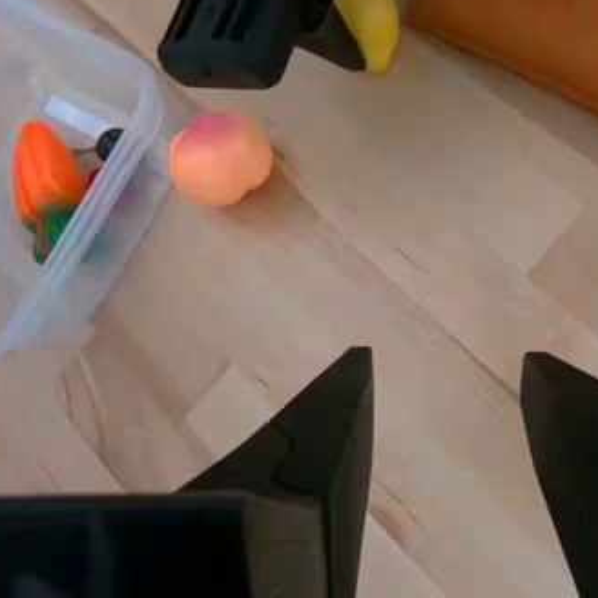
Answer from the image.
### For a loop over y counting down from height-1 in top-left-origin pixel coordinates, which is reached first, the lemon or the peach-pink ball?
The peach-pink ball.

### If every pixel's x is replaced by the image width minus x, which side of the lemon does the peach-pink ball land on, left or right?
Right.

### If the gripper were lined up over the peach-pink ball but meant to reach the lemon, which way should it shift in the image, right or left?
Right.

